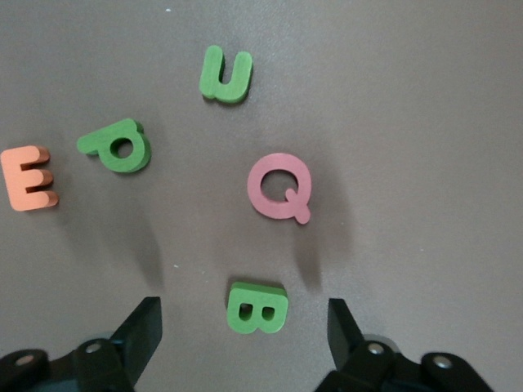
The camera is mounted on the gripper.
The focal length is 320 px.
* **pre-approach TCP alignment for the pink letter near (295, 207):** 1 in right; 2 in up.
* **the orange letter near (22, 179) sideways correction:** 4 in left.
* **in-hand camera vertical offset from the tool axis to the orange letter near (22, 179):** 3 in up.
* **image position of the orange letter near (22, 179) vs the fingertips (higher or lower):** Higher.
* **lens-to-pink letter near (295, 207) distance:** 6 in.
